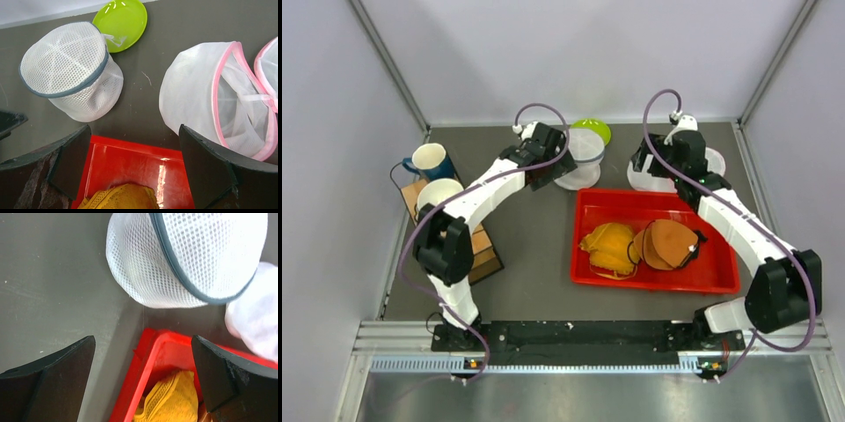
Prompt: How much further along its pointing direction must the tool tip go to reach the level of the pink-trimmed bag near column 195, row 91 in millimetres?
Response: 93

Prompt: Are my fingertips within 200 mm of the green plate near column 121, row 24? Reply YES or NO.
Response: NO.

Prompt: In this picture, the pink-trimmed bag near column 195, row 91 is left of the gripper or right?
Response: right

